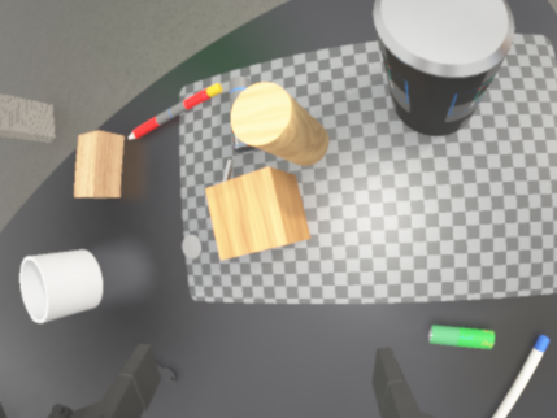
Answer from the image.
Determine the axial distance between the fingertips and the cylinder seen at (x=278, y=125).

around 83 mm

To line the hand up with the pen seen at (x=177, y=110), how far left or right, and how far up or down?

101 mm left, 114 mm up

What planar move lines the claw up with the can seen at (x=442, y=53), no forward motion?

76 mm right, 127 mm up

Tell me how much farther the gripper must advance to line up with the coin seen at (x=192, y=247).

around 179 mm

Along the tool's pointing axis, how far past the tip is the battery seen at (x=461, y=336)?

around 79 mm

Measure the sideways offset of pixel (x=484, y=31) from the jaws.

96 mm right

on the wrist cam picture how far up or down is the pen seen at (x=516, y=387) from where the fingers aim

92 mm down

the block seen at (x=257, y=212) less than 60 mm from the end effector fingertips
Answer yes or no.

no

